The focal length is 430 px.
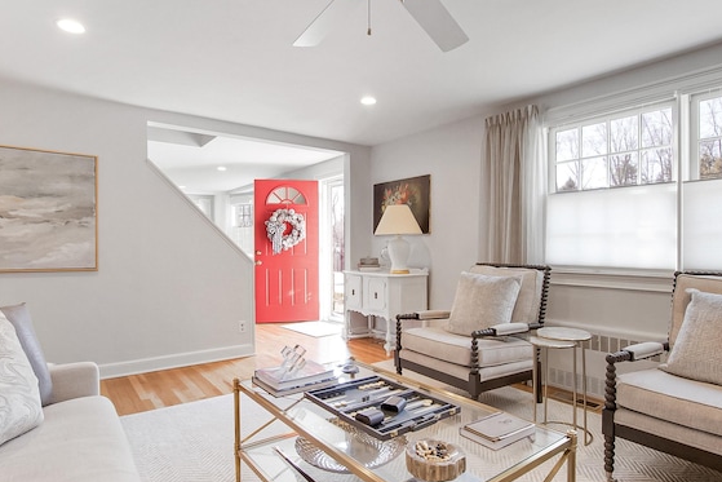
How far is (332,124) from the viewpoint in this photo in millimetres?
4426

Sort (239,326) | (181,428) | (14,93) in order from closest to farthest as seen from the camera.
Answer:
(181,428), (14,93), (239,326)

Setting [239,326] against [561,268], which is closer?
[561,268]

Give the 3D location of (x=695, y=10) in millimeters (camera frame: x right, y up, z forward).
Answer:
(1761, 1209, 2251)

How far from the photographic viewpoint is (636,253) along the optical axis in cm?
302

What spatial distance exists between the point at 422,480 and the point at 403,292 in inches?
125

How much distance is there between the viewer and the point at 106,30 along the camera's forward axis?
2457 mm

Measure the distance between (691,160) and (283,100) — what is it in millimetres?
3019

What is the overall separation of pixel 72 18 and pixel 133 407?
2.43m

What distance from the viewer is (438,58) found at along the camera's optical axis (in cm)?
284

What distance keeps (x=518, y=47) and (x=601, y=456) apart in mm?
2386

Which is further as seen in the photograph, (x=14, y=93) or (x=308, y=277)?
(x=308, y=277)

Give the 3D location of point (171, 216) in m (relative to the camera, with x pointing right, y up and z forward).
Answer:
(-1.74, 0.22, 3.98)

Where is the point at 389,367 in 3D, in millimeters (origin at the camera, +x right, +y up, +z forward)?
(253, -1120, 3789)

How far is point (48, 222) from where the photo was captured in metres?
3.44

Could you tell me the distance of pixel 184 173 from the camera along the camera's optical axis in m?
7.39

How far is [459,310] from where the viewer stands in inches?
126

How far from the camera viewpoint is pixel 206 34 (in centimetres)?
251

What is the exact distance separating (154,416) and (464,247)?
2.96 m

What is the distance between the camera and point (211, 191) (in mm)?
9353

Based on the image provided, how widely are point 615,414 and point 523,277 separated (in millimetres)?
1309

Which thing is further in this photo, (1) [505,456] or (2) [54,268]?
(2) [54,268]

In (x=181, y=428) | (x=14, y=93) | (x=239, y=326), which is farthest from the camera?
(x=239, y=326)
